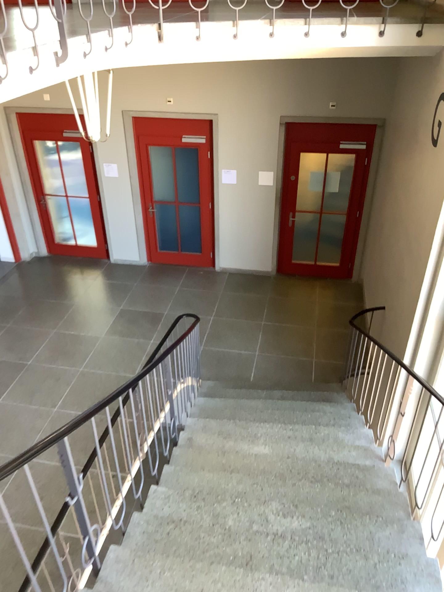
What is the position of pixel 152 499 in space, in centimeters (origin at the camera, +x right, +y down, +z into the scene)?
(-42, 129, 303)

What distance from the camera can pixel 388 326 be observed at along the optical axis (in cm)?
486

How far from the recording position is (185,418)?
166 inches

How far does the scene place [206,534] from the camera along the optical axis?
2.64 meters

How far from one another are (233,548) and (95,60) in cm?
304

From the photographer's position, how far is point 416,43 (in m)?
3.91

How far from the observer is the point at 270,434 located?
4.11 metres

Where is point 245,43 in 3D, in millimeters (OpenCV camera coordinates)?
(189, -1931, 3877)

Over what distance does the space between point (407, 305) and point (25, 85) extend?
3396 mm

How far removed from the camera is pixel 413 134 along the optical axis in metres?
4.66

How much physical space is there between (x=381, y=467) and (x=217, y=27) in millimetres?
3526

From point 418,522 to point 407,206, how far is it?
2.92 m

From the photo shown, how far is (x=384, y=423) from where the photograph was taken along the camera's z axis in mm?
4020

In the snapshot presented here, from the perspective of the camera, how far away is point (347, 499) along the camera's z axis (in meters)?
3.10

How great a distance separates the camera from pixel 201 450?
12.3 ft

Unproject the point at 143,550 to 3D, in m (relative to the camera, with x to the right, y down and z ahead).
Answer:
(-0.39, 1.30, 2.46)

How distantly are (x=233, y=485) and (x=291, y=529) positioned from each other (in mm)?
593

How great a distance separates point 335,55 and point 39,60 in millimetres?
2429
